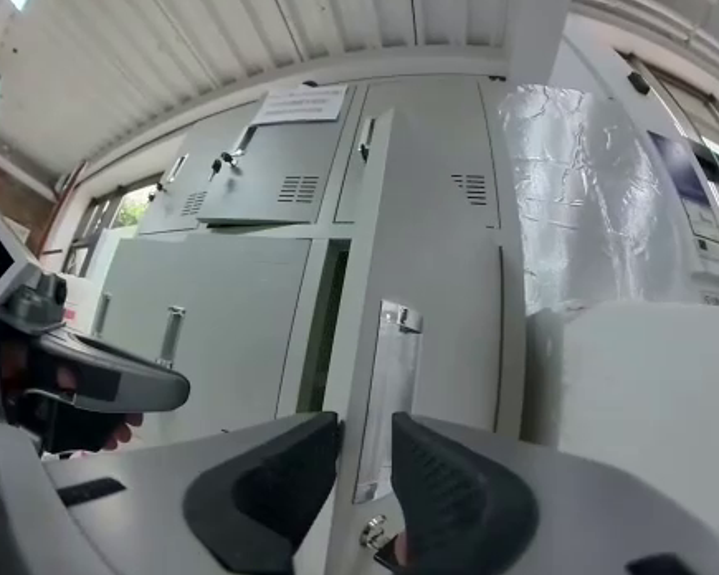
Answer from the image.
**Work out which of the point at (407, 93) and the point at (263, 329) is closer to the camera. Reply in plain English.**
The point at (263, 329), it seems.

**Which is farther from the spot the photo was taken from, the point at (227, 128) or the point at (309, 403)? Reply in plain English.**
That's the point at (227, 128).

**How far off is the point at (309, 403) from the point at (471, 190)? Roughly is fine. Reply in plain English.**
Best guess: 0.41 m.

**Give the depth of the point at (245, 422) relative to the camera. Roughly is fine. Reply in plain English.**
Somewhere near 0.32 m.

